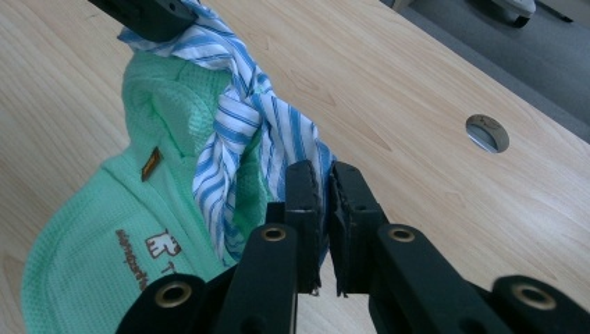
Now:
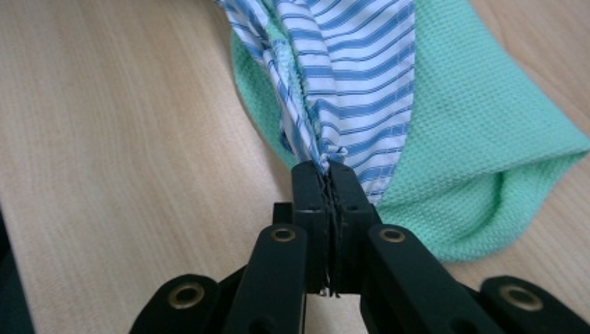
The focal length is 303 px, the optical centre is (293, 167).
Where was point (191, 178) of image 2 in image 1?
out of view
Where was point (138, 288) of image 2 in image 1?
out of view
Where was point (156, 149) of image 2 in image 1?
out of view
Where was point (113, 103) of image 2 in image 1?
out of view
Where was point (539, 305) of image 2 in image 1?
on the gripper
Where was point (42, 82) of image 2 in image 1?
out of view
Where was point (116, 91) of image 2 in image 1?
out of view
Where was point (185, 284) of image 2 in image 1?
on the gripper
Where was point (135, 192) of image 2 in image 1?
out of view
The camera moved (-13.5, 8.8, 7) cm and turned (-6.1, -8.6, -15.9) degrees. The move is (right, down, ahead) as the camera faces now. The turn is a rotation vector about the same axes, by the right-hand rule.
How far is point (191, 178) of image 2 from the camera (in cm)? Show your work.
Same point in image 1: out of view, so can't triangulate
Depth ≈ 12.5 cm
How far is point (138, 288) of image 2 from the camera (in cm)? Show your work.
Same point in image 1: out of view, so can't triangulate
Depth ≈ 11.0 cm
